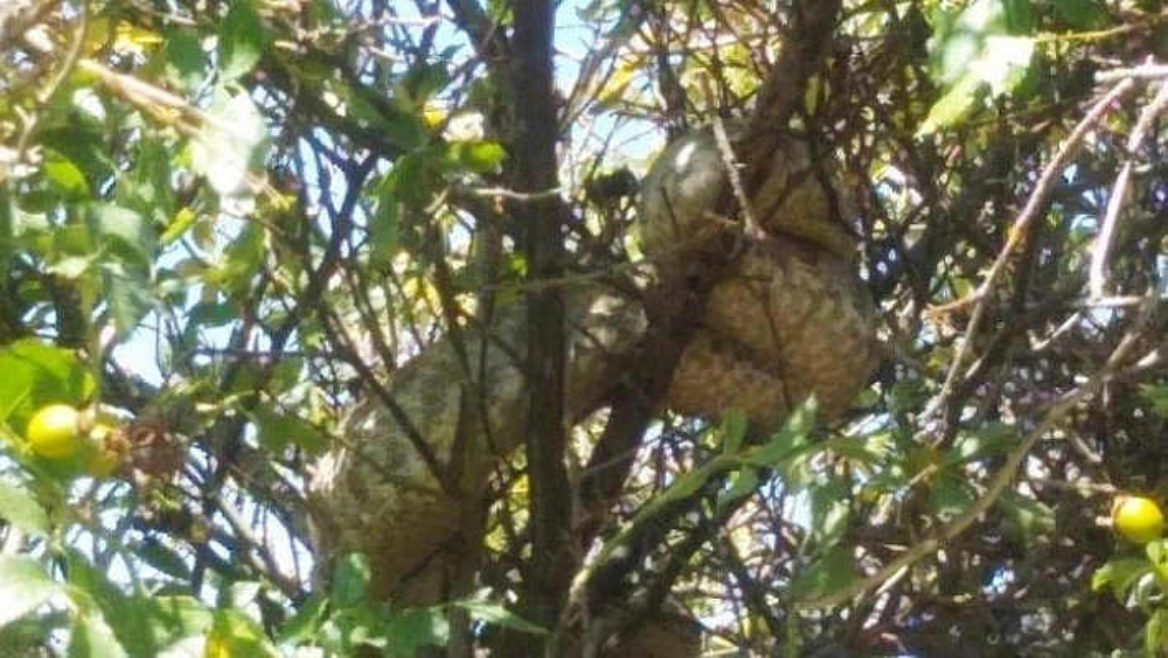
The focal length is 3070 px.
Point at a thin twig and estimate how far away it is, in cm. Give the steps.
Position in the image: (1000, 475)
Edge pixels: (799, 607), (1155, 307)
Apparent size = sqrt((1155 - 799)**2 + (607 - 307)**2) = 466 px
Physical size ~ 19.6 cm
Distance from the camera = focal length * physical size / apparent size = 3070 * 19.6 / 466 = 129.1 cm
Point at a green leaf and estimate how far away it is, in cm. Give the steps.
Position in the image: (126, 297)
Edge pixels: (117, 264), (132, 330)
Apparent size = sqrt((132 - 117)**2 + (330 - 264)**2) = 68 px
Physical size ~ 2.4 cm
Distance from the camera = focal length * physical size / apparent size = 3070 * 2.4 / 68 = 108.4 cm
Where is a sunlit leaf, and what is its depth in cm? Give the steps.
Position in the image: (497, 615)
Edge pixels: (456, 601), (546, 632)
Apparent size = sqrt((546 - 456)**2 + (632 - 601)**2) = 95 px
Physical size ~ 3.9 cm
Distance from the camera = focal length * physical size / apparent size = 3070 * 3.9 / 95 = 126.0 cm
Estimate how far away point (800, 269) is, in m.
1.432
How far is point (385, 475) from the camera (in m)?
1.439
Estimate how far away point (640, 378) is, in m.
1.476
